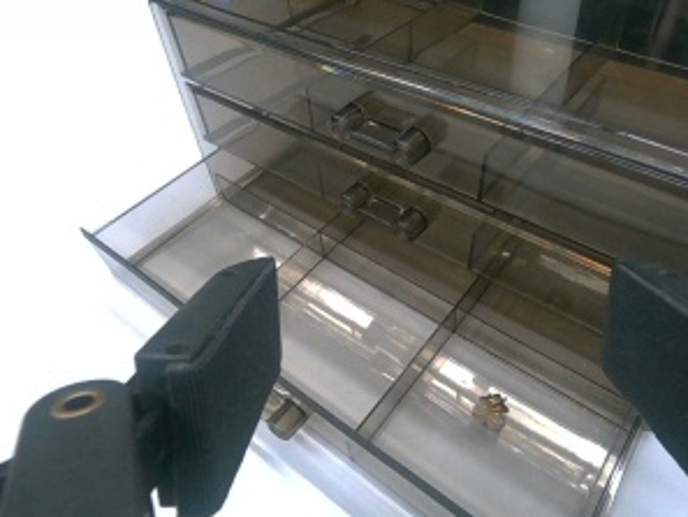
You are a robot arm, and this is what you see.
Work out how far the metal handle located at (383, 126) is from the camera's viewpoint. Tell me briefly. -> Close to 16.4cm.
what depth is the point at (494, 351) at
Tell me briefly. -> 19.9cm, roughly.
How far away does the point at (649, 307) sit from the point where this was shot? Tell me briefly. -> 7.7cm from the camera.
